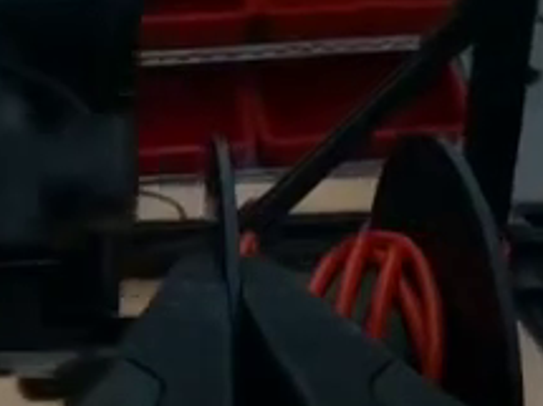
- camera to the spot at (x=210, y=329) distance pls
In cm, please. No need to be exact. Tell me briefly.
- About 8 cm.
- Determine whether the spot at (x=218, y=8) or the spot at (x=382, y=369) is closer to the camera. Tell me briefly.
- The spot at (x=382, y=369), by the look of it.
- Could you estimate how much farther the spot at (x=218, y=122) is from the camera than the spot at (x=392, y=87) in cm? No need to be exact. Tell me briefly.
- It's 140 cm farther away.
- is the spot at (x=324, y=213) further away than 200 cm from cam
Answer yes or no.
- no
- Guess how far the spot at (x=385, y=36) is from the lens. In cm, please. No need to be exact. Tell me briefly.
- It's about 204 cm away.
